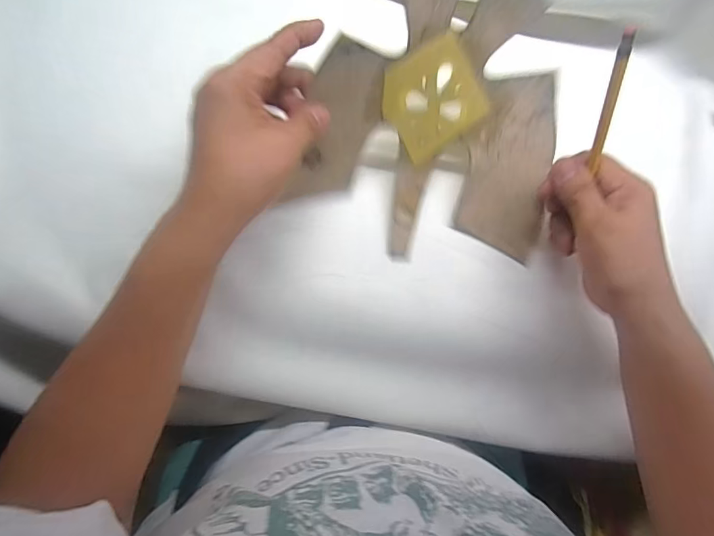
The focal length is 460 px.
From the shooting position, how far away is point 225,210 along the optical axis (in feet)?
0.856

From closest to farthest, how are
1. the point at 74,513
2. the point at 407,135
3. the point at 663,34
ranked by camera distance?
the point at 74,513 < the point at 407,135 < the point at 663,34

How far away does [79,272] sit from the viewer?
13.90 inches

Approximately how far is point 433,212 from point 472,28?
13.4cm

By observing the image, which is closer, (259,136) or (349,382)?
(259,136)

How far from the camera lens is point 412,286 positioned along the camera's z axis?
38.1cm

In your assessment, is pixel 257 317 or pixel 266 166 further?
pixel 257 317

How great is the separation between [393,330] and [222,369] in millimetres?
137

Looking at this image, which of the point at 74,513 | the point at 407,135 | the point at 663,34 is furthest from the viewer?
the point at 663,34

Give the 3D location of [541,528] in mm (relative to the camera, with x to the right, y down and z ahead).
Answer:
(103, 146, 260)

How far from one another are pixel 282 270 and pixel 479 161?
0.178 m

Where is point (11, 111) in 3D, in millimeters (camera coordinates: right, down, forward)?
(-265, -120, 355)

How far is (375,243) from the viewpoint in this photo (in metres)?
0.375

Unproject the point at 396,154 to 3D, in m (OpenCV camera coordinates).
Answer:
(0.031, -0.088, 0.358)

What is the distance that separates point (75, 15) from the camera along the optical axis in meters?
0.376

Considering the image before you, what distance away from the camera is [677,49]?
0.408 m

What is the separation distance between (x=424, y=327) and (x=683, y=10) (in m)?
0.343

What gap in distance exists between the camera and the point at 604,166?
12.49 inches

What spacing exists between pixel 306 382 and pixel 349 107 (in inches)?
8.45

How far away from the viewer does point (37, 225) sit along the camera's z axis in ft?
1.138

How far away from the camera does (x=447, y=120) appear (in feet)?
1.147

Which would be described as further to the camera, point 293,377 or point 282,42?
point 293,377

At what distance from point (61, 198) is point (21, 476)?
199 mm
